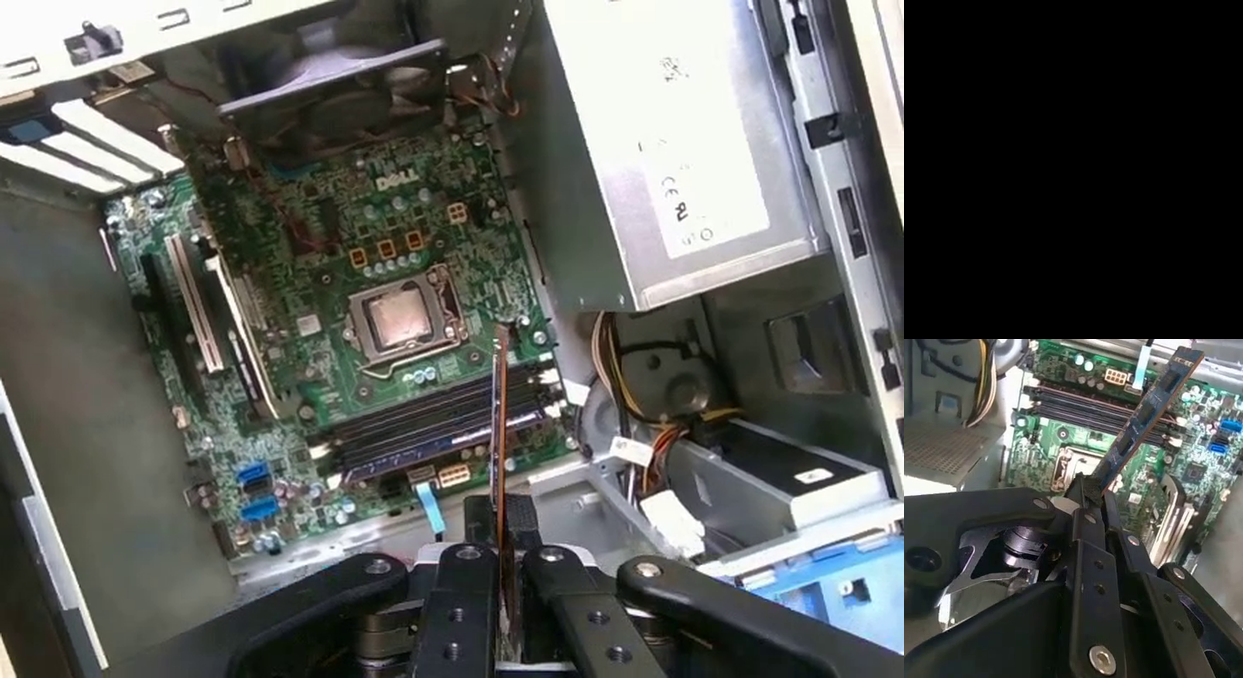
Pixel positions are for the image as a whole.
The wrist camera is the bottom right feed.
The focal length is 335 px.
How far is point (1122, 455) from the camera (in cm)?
15.3
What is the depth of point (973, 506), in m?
0.091
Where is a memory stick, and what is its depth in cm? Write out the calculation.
Position in the image: (1150, 410)
Endpoints: (1099, 481), (1192, 350)
Span in pixels = sqrt((1192 - 1099)^2 + (481 - 350)^2) = 161 px
Real span ≈ 6.8 cm
Distance from the camera = focal length * real span / span in pixels = 335 * 6.8 / 161 = 14.1 cm
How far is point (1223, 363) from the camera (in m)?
0.254
